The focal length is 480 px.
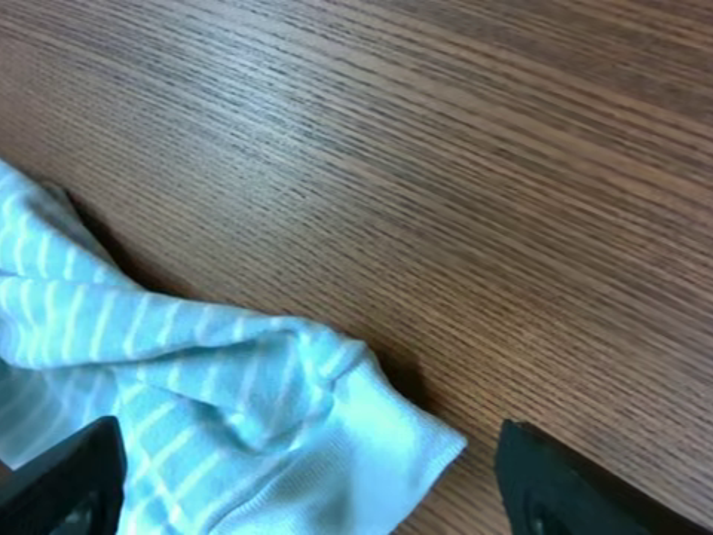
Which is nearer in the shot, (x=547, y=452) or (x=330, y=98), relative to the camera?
(x=547, y=452)

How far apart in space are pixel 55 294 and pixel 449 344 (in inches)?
4.48

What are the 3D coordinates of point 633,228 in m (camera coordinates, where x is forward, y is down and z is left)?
(0.117, -0.009, -0.065)

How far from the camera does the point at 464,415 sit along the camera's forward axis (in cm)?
13.1

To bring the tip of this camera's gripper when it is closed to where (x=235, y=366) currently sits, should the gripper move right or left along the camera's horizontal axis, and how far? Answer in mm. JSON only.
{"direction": "left", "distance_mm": 26}

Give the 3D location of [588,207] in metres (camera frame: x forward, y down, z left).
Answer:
(0.120, -0.015, -0.056)

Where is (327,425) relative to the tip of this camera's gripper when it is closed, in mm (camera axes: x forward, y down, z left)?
(32, 7, 1)

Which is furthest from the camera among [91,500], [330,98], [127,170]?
[127,170]

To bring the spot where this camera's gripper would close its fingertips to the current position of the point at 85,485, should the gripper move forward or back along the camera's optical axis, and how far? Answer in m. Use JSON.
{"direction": "back", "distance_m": 0.020}

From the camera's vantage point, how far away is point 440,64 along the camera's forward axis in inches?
5.06

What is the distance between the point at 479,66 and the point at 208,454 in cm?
12.5

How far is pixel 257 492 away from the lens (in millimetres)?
127

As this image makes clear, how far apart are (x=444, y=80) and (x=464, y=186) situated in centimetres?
2.8

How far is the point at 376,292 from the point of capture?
136 millimetres

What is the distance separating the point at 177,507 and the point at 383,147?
0.115 metres

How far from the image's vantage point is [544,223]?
12.3 cm

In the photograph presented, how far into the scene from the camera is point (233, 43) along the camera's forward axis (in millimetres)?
146

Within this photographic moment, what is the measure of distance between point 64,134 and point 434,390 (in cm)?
15.7

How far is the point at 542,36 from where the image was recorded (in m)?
0.121

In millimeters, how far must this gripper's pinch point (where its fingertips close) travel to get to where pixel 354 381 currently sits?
29

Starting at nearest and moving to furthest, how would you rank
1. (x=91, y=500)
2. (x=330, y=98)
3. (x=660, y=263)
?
(x=91, y=500) < (x=660, y=263) < (x=330, y=98)

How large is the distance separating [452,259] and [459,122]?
3.6 centimetres

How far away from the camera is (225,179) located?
14.9 cm

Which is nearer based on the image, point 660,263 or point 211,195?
point 660,263

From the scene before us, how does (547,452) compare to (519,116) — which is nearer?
(547,452)

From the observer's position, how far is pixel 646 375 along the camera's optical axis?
118 millimetres

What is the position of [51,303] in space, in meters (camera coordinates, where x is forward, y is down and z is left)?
(0.135, 0.011, 0.090)
